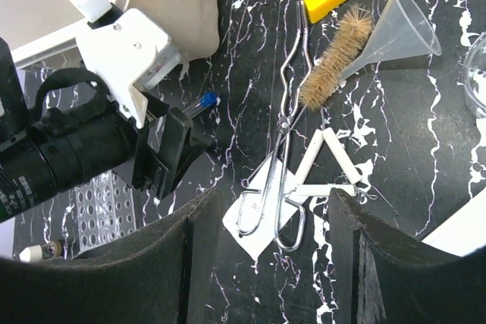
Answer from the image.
the tan brush distance along gripper axis = 17.1 cm
the beige bin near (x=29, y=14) depth estimate = 35.7 cm
